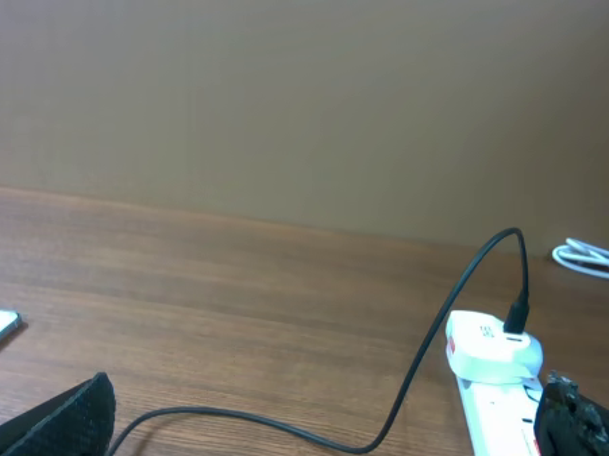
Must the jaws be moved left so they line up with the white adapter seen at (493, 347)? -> No
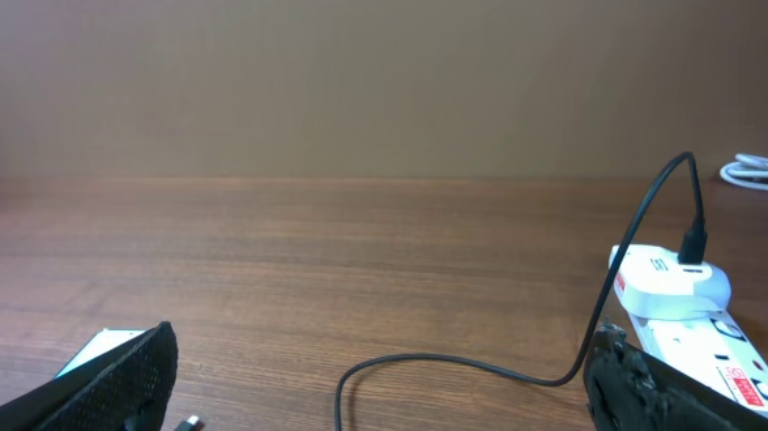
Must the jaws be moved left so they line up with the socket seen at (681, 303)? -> No
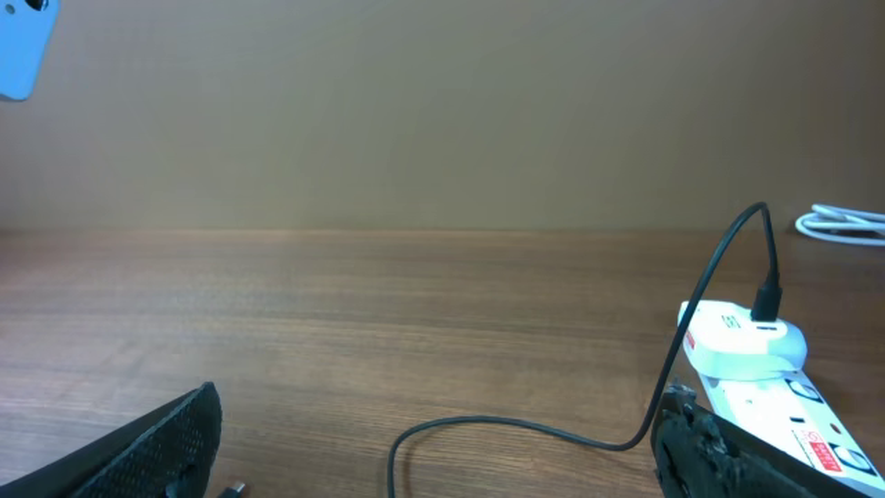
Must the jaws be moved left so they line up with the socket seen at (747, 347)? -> No
